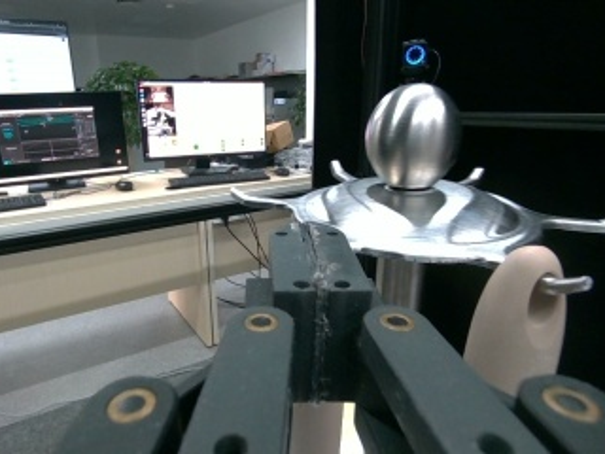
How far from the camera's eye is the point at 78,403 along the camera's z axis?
1466 mm

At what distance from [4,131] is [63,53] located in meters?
3.204

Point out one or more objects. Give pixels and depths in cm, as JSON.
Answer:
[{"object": "ball", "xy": [413, 139], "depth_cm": 14.2}, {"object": "hooked disc", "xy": [426, 216], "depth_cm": 13.6}]

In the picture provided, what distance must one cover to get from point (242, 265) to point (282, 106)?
3.819 metres

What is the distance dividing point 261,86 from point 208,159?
1.409 feet

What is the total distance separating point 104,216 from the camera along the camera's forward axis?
1.023 meters

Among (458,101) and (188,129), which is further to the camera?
(188,129)

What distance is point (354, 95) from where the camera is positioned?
1.391 metres

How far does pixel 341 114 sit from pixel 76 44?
4370mm

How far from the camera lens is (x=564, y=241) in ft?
3.648

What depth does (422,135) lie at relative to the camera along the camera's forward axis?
0.466 ft

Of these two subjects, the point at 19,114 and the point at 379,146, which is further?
the point at 19,114

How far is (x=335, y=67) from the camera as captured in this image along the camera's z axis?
53.01 inches

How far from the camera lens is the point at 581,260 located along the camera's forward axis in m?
1.088

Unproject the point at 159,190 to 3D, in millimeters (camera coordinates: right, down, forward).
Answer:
(-570, -147, 1595)

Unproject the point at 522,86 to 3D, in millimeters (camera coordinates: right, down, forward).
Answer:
(583, -375, 1135)

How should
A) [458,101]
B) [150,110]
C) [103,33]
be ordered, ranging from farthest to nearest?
[103,33] > [150,110] > [458,101]

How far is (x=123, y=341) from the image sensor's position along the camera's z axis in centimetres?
186.6
